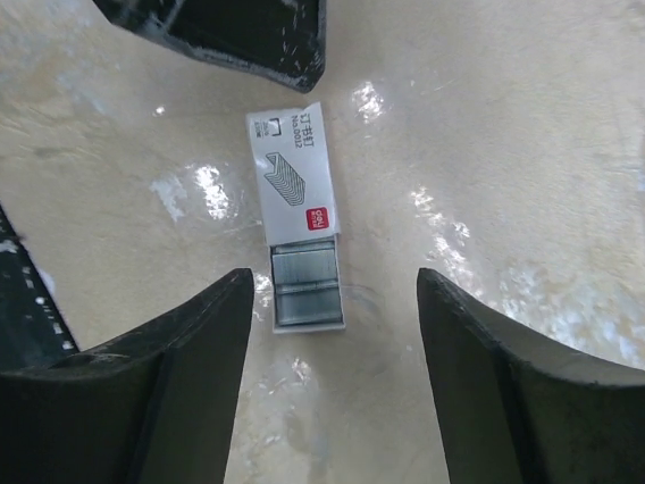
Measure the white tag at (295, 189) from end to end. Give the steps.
True size ≈ 5.2 cm
Opposite edges: (283, 111), (304, 240)
Size in the image = sqrt((304 - 283)^2 + (240 - 111)^2) = 131 px
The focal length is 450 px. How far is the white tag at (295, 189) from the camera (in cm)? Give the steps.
Distance = focal length * true size / size in the image = 450 * 5.2 / 131 = 17.9 cm
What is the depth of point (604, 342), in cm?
19.1
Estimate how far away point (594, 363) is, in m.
0.07
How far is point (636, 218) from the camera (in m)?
0.19
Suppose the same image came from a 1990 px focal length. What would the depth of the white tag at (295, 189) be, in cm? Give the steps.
Distance = focal length * true size / size in the image = 1990 * 5.2 / 131 = 79.0 cm
